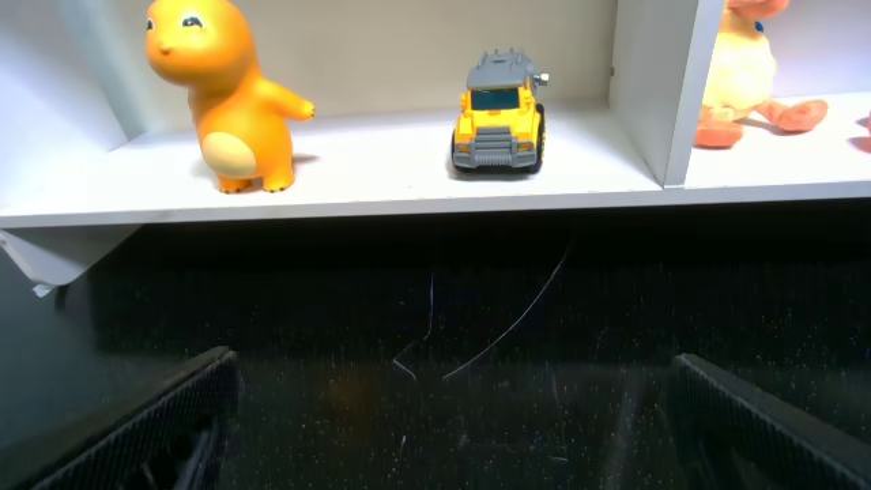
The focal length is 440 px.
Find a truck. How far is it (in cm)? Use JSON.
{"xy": [497, 142], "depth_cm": 28.7}
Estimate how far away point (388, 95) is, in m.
0.462
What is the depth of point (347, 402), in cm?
28.6
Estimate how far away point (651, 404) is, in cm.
25.9
